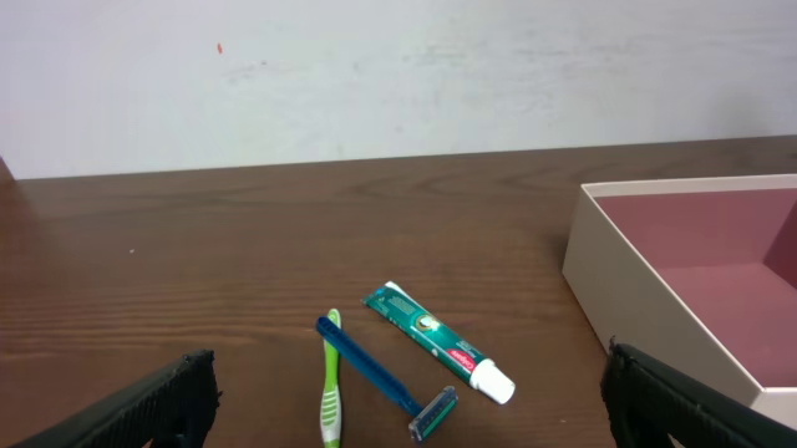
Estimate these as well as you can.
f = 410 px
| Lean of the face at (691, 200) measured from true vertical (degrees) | 0 |
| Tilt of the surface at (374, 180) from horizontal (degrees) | 0 |
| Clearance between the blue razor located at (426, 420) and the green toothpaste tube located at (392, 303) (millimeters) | 10 |
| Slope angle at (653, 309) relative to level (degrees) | 88 |
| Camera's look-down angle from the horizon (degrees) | 32 |
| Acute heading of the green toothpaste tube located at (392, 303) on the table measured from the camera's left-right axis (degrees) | 48 |
